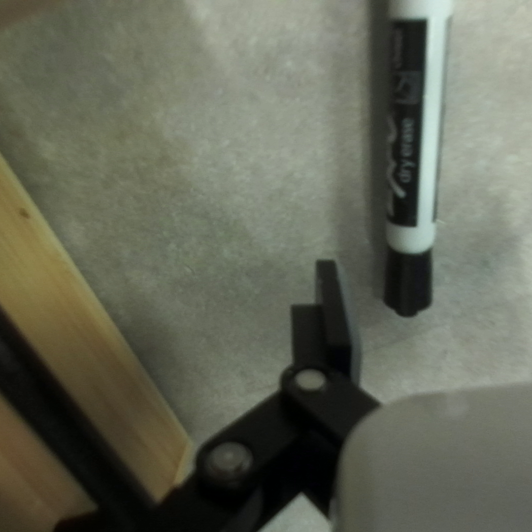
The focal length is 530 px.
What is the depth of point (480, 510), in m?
0.068
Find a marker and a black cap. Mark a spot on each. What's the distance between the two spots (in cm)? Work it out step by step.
Marker: pixel (407, 235), depth ≈ 18.2 cm
Black cap: pixel (407, 294), depth ≈ 19.5 cm
Offset in the image plane ≈ 2.1 cm
Depth offset = 19.5 - 18.2 = 1.3 cm
Distance = √(offset in the image plane² + depth offset²) = √(2.1² + 1.3²) = 2.5 cm
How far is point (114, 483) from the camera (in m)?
0.140
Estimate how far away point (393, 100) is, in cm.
16.3
